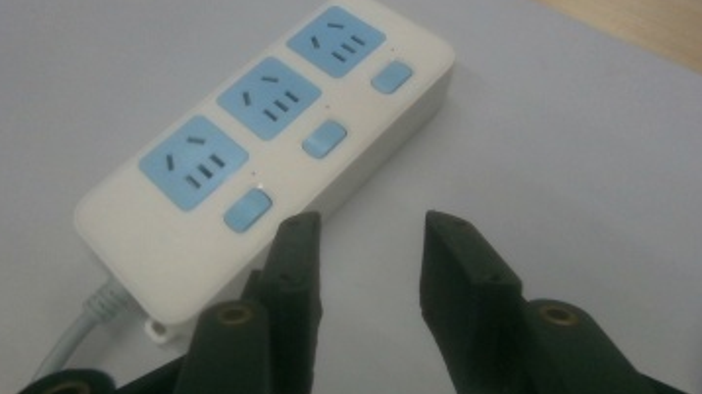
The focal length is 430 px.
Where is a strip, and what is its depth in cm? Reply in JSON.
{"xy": [261, 153], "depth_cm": 17.0}
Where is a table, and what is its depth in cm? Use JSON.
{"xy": [38, 61], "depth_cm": 23.8}
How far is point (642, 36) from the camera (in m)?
0.252
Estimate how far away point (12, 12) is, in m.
0.255
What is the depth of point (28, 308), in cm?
17.9
